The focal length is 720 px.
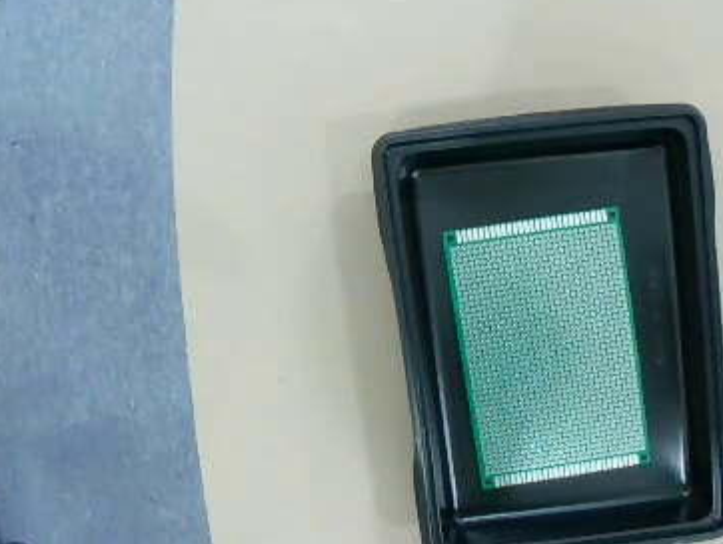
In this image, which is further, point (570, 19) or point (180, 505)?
point (180, 505)

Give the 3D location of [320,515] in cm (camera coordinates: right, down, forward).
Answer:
(-2.2, 11.6, 33.5)

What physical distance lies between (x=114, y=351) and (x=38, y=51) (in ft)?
1.992

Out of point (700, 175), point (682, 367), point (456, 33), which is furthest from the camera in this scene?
point (456, 33)

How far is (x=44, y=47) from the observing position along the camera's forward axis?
1.287 meters

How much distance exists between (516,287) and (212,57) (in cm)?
18.2

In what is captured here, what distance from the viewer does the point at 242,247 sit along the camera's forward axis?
337mm

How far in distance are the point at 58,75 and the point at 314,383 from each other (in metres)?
1.190

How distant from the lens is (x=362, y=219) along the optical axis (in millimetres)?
327

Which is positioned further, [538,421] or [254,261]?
[254,261]

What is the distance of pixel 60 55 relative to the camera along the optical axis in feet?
4.205

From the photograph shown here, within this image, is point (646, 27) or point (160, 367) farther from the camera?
point (160, 367)

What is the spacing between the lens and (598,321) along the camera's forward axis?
30.8cm

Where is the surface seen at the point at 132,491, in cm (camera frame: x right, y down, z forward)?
(-44.6, 40.2, 128.7)

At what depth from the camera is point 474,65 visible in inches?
12.51

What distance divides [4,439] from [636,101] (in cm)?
139.5

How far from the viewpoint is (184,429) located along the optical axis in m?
1.264

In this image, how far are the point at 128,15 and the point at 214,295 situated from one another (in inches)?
43.72

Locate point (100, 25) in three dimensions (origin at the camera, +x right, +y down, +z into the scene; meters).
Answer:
(-0.506, -0.474, 1.268)

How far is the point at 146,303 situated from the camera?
126.5 cm

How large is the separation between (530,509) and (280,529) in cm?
12.3

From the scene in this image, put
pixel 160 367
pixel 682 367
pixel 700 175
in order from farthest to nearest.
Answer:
1. pixel 160 367
2. pixel 682 367
3. pixel 700 175

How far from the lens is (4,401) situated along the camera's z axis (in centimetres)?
132.4
